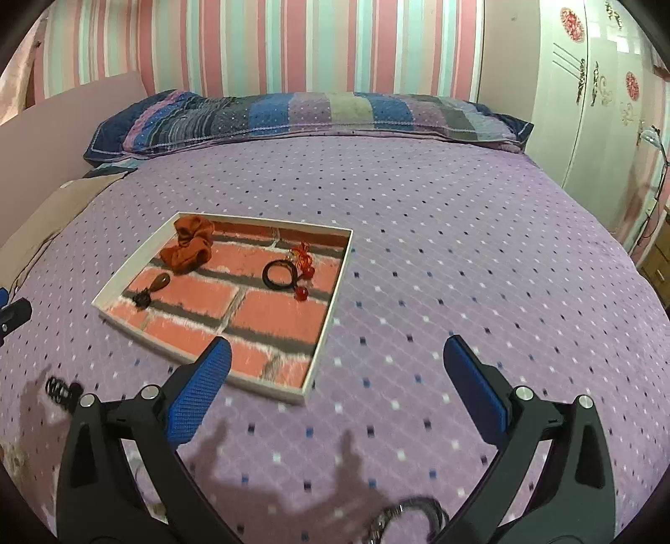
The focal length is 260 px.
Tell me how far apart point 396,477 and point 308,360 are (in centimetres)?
14.4

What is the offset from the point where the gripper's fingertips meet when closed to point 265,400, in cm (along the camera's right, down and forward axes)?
(-6.6, 9.0, 8.5)

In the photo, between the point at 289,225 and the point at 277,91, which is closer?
the point at 289,225

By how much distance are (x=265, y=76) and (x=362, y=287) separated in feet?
5.075

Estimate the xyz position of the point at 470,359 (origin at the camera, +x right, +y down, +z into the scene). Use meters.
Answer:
(0.052, 0.036, 0.085)

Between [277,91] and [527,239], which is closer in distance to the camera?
[527,239]

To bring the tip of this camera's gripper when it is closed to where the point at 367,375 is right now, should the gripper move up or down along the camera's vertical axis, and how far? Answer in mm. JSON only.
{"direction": "down", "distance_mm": 72}

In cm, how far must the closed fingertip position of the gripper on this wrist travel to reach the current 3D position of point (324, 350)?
14.2

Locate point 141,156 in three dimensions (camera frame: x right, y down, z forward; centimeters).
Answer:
(-88.5, -50.5, 86.1)

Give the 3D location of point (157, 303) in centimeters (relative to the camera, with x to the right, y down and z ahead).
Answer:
(-24.6, 5.1, 29.6)

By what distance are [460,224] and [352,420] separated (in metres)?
0.394

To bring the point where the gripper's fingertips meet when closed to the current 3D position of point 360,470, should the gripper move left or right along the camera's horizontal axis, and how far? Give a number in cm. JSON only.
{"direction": "right", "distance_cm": 2.1}

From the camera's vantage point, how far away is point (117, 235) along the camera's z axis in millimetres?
426

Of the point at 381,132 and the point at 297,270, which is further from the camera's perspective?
the point at 381,132

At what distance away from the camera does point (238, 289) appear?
0.320 metres

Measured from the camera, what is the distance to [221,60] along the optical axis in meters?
1.108

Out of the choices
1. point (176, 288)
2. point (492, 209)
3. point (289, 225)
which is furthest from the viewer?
point (492, 209)

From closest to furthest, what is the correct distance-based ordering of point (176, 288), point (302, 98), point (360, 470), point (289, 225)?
point (360, 470) < point (176, 288) < point (289, 225) < point (302, 98)

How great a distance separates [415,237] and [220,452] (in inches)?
15.77

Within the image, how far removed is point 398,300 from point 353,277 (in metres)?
0.067

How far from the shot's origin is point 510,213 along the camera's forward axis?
0.492 metres

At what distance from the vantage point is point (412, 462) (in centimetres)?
16.8

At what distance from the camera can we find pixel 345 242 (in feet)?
1.240

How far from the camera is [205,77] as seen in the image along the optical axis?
3.829ft

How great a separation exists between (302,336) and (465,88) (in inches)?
71.09

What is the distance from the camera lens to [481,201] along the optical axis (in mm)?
524

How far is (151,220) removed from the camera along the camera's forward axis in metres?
0.468
